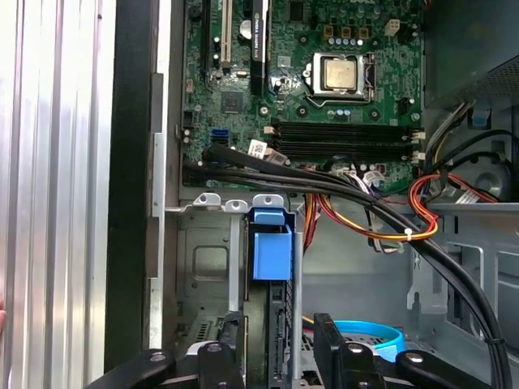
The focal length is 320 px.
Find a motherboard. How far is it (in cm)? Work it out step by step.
Location: (296, 83)
Edge pixels: (183, 91), (421, 95)
Size in pixels = √((421 − 183)² + (95 − 91)²) = 238 px
Real size ≈ 24.6 cm
Depth = focal length × real size / size in pixels = 320 × 24.6 / 238 = 33.1 cm
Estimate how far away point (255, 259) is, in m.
0.179
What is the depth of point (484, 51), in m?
0.255
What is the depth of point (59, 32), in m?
0.334
